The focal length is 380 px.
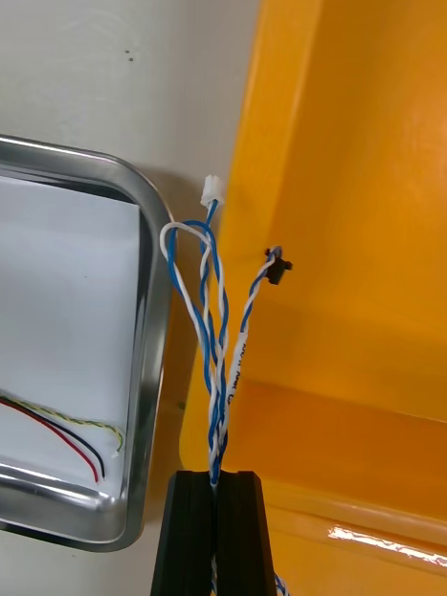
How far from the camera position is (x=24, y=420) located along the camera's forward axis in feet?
0.834

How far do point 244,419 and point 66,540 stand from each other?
166mm

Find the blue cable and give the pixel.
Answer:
(215, 357)

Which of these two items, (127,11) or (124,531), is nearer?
(127,11)

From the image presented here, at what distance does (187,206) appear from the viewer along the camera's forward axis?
190 mm

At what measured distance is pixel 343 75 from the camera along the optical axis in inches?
6.32

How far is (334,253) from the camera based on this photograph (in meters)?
0.188

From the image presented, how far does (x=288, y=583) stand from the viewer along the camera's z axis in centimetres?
28.6

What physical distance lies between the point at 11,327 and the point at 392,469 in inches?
8.87

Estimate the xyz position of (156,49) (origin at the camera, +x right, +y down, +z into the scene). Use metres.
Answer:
(-0.030, -0.110, 0.165)

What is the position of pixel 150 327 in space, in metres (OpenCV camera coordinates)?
(-0.035, 0.014, 0.184)

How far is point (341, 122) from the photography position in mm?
167

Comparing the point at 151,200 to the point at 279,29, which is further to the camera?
the point at 151,200

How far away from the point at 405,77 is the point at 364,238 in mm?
69

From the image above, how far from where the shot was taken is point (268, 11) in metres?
0.103

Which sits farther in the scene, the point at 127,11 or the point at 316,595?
the point at 316,595

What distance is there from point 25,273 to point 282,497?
0.585ft

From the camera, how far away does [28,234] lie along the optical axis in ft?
0.664
